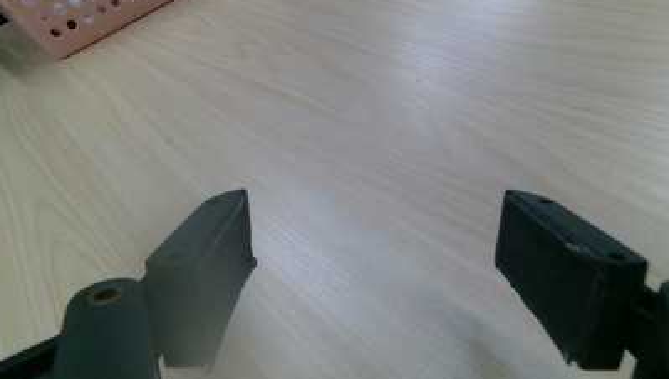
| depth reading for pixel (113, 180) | 22 cm |
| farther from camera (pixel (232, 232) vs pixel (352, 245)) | Pixel (352, 245) |
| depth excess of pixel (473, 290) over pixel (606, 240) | 7 cm |
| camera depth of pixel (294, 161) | 20 cm |
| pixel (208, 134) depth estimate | 23 cm |
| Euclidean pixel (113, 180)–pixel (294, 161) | 11 cm |
